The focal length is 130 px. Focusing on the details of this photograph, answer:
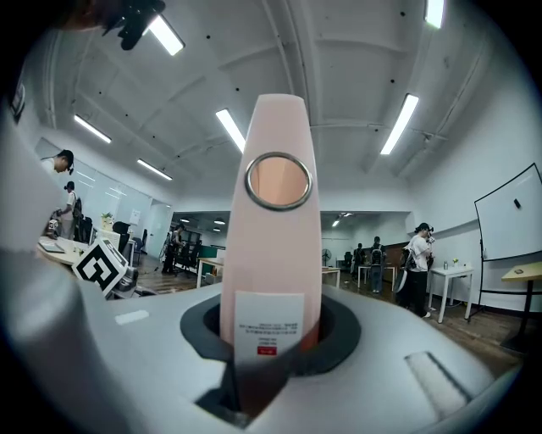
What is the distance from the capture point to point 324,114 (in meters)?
1.881

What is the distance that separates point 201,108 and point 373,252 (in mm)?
5466

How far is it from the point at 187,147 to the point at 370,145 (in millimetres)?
4920

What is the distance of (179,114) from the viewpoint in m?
2.131

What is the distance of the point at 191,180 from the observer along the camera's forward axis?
4.837 metres

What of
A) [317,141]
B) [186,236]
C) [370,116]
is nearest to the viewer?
[370,116]

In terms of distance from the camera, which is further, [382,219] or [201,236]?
[201,236]

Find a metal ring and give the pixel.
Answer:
(279, 180)

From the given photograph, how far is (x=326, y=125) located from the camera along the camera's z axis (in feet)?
5.366

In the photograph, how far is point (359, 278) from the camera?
11.187ft

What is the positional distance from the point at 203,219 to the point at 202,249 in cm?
219.4

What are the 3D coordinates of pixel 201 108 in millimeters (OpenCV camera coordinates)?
(-1571, -2325, 2059)

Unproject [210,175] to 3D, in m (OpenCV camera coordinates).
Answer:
(-2.402, -1.500, 4.457)

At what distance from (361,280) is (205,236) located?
6680 millimetres

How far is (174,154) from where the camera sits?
348.9cm

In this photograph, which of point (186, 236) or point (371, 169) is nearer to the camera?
point (371, 169)

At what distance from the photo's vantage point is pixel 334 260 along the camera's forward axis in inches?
195.35

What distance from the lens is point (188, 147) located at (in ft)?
10.670
